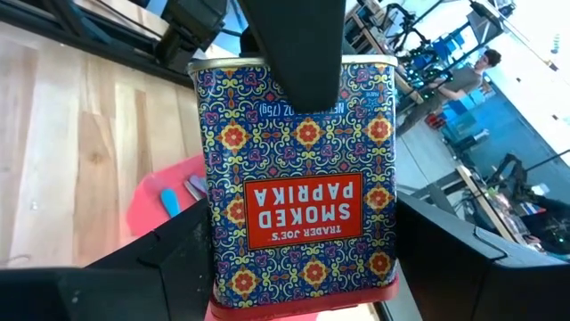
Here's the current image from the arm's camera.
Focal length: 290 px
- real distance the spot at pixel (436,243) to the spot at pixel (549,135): 196.8 inches.
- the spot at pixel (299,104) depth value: 3.1 inches.
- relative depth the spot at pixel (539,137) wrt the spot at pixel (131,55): 126.0 inches.
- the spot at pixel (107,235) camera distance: 12.1 inches.
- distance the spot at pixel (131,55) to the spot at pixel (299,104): 19.0 inches.
